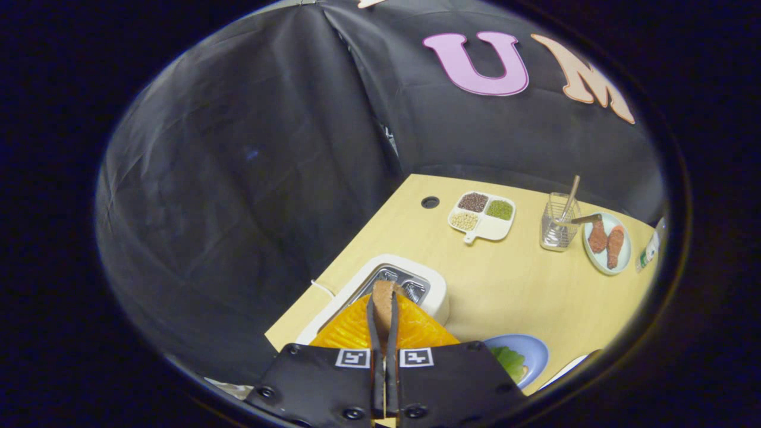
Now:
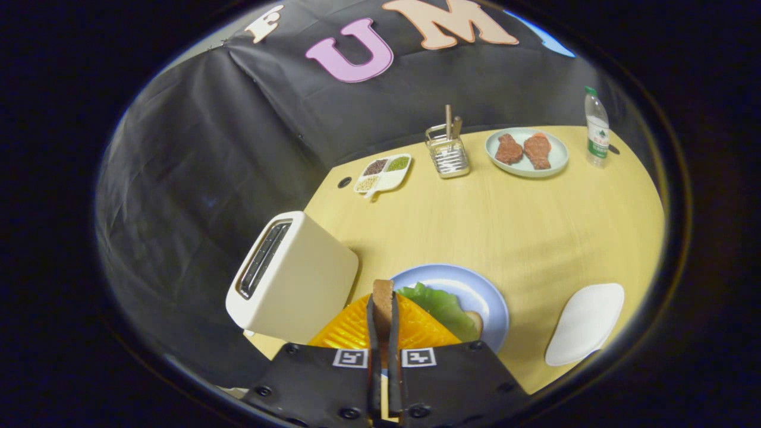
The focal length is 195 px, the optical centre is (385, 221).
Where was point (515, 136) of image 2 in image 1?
[605, 223]
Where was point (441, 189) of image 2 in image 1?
[538, 259]
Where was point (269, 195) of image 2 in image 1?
[334, 184]
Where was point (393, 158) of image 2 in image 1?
[494, 199]
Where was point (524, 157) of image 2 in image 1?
[605, 249]
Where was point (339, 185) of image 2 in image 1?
[422, 203]
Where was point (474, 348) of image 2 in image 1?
on the gripper
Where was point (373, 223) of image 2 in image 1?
[466, 274]
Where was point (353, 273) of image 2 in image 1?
hidden
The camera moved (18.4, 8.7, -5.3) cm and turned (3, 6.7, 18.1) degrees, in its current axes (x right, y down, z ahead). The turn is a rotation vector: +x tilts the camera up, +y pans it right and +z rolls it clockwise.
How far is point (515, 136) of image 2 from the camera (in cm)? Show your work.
Same point in image 1: (605, 223)
Lens distortion: too large to triangulate
Depth: about 38.3 cm
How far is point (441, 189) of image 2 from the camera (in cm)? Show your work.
Same point in image 1: (538, 259)
Lens distortion: too large to triangulate
Depth: about 40.1 cm
